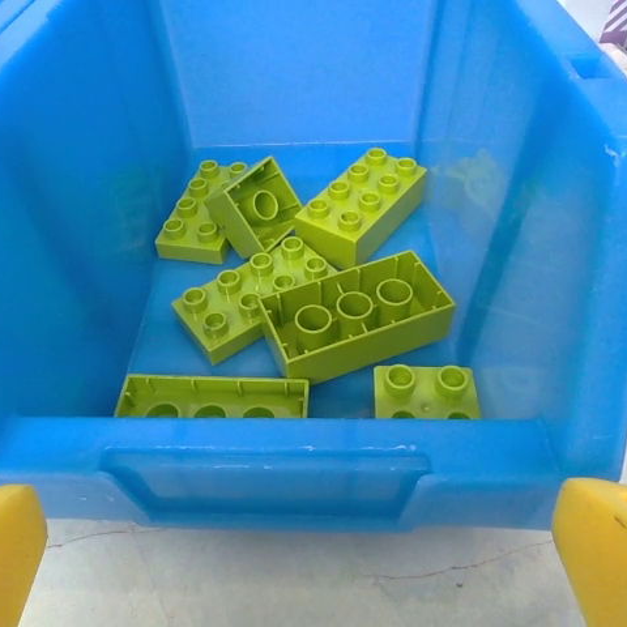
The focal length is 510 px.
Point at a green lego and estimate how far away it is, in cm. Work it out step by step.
Position in the image: (335, 325)
Edge pixels: (271, 346), (443, 290)
Size in the image = √((443 - 271)² + (346 - 290)²) = 181 px
Real size ≈ 6.5 cm
Distance from the camera = focal length × real size / size in the image = 510 × 6.5 / 181 = 18.3 cm
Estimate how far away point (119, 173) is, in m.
0.187
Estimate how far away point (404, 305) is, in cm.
18.0
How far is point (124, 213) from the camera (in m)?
0.192
